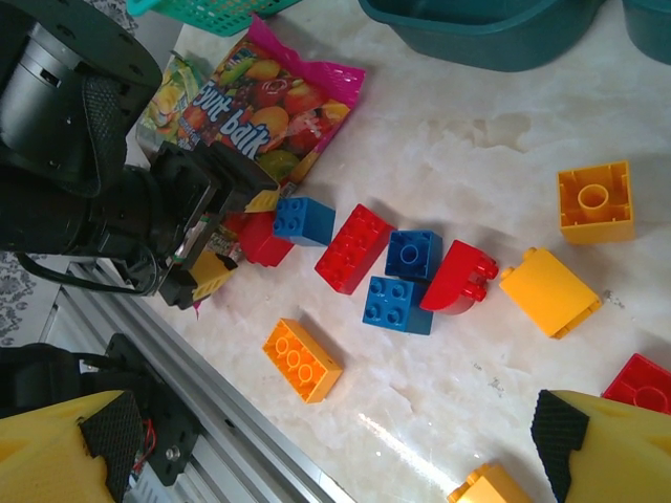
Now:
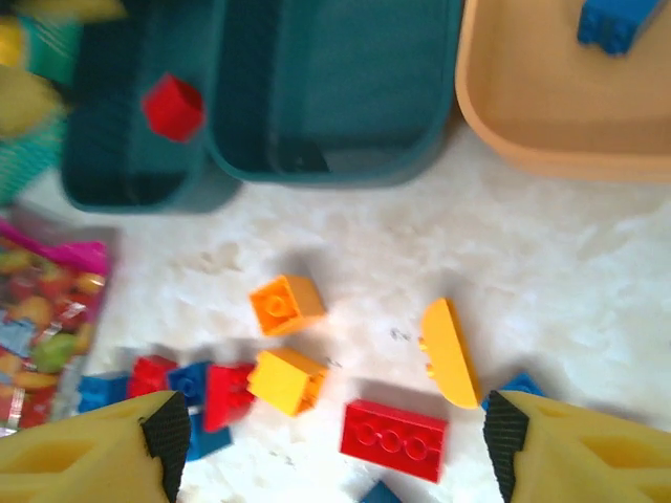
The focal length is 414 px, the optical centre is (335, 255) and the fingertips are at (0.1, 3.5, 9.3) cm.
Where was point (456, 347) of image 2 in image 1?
out of view
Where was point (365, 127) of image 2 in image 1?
out of view
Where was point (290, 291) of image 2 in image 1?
[628, 187]
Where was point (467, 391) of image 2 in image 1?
out of view
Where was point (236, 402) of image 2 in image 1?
[470, 293]
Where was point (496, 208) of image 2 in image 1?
out of view
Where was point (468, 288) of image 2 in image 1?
out of view
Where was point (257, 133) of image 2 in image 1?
out of view
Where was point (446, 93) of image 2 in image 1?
out of view
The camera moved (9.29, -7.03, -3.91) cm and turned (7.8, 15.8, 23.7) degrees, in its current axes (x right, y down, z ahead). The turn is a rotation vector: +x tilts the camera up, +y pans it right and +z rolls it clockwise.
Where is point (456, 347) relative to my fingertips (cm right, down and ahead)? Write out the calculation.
Same point in image 1: out of view, so can't triangulate
Depth by eye ~ 23.4 cm
Right of the camera = (x - centre x) * depth / focal length = (456 - 335) * 23.4 / 414 = 6.8 cm
Down from the camera = (y - centre y) * depth / focal length = (347 - 255) * 23.4 / 414 = 5.2 cm
From the fingertips = (right, down, depth) - fingertips = (6.8, 5.2, 23.4) - (0.1, 3.5, 9.3) = (6.7, 1.7, 14.1) cm
Between the fingers? no
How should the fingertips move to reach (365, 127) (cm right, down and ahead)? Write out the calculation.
Same point in image 1: out of view, so can't triangulate
Depth by eye ~ 30.5 cm
Right of the camera = (x - centre x) * depth / focal length = (365 - 335) * 30.5 / 414 = 2.2 cm
Down from the camera = (y - centre y) * depth / focal length = (127 - 255) * 30.5 / 414 = -9.4 cm
From the fingertips = (right, down, depth) - fingertips = (2.2, -9.4, 30.5) - (0.1, 3.5, 9.3) = (2.1, -12.9, 21.2) cm
Between the fingers? no
